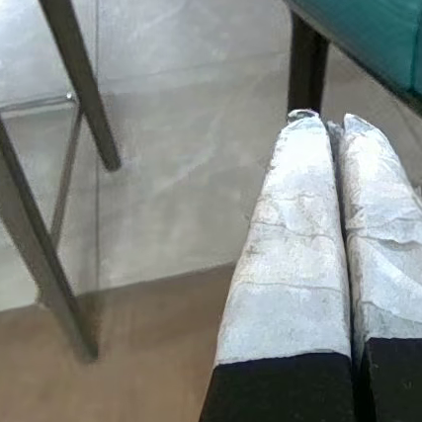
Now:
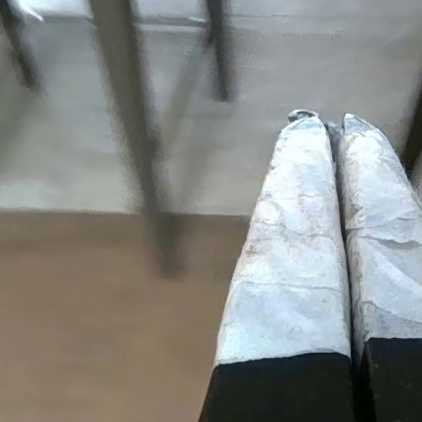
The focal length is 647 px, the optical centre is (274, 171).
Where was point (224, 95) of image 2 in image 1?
[111, 163]
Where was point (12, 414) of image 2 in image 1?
out of view
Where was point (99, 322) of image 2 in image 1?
out of view
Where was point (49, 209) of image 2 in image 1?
out of view
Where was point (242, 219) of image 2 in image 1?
[153, 283]
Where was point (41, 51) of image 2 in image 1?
out of view
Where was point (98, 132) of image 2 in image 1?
out of view
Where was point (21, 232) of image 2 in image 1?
out of view
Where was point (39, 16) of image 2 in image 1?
out of view
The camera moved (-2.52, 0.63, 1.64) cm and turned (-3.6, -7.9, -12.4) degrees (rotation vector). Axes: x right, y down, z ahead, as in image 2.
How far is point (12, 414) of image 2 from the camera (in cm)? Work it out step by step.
In image 1: out of view, so can't triangulate
Depth ≈ 78.4 cm
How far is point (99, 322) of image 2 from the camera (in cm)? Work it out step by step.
In image 1: out of view, so can't triangulate
Depth ≈ 87.5 cm
